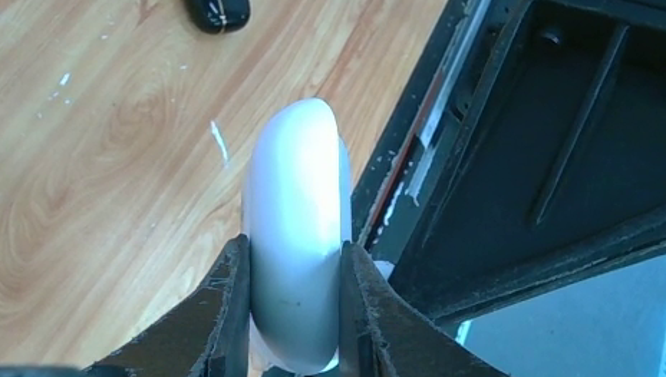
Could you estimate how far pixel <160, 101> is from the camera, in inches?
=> Around 15.4 inches.
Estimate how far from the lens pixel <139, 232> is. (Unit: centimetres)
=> Its depth is about 37.1 centimetres.
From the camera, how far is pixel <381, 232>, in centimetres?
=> Depth: 50.2 centimetres.
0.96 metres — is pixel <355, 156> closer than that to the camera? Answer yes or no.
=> yes
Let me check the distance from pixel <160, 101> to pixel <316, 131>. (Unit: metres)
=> Roughly 0.274 metres in a straight line.
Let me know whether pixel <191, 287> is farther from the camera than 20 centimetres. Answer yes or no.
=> yes
